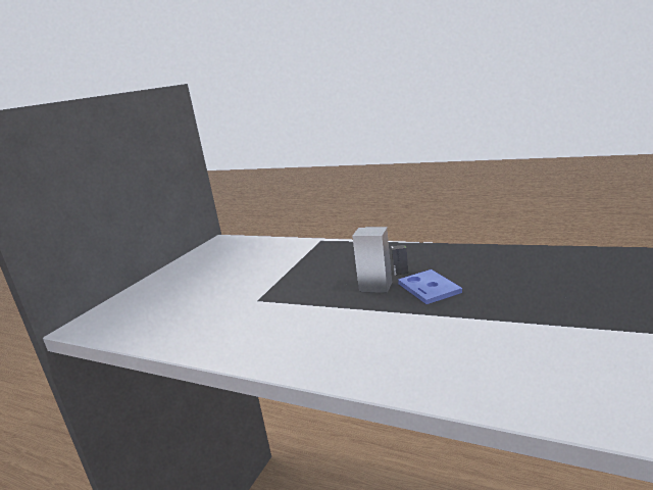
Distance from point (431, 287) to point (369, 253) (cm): 12
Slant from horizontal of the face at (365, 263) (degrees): 90
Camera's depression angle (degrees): 21
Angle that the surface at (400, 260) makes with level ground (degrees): 90
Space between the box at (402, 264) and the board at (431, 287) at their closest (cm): 3
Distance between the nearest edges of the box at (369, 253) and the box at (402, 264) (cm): 3
